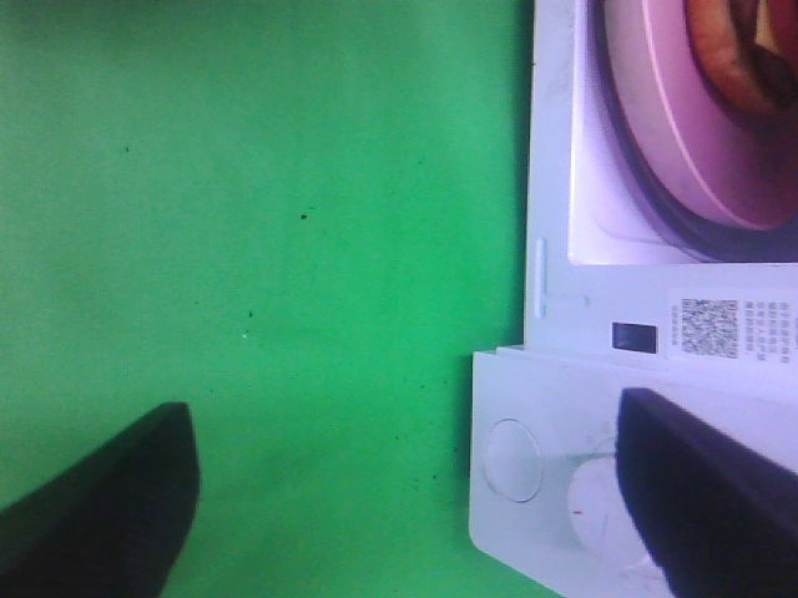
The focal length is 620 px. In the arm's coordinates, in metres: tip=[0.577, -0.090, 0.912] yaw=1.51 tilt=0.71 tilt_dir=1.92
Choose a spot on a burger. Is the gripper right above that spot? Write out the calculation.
Burger: at (743, 40)
Going straight down, the gripper lands at: (153, 328)
Error right in the image: about 0.280 m
Error up in the image: about 0.134 m
Image right, in the arm's axes = (cos(yaw), sin(yaw)) = (cos(1.51), sin(1.51)) = (0.061, 0.998)
Image up, in the arm's axes = (-sin(yaw), cos(yaw)) = (-0.998, 0.061)
Move = error right * image right + error up * image up = 0.280 * (0.061, 0.998) + 0.134 * (-0.998, 0.061) = (-0.117, 0.288) m
Goal = tip + move = (0.577, -0.090) + (-0.117, 0.288) = (0.460, 0.198) m
Distance to move = sqrt((-0.117)^2 + 0.288^2) = 0.311 m
Lined up (within 0.02 m)? 0.311 >= 0.02, so no
